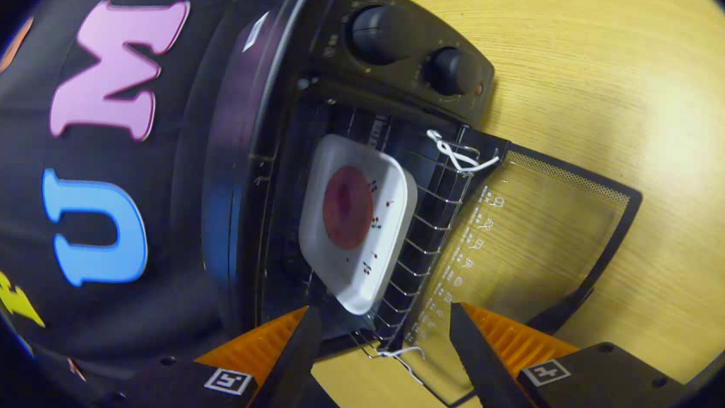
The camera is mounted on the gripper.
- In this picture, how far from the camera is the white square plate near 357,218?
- Around 0.242 metres.
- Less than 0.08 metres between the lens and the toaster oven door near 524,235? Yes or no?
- No.
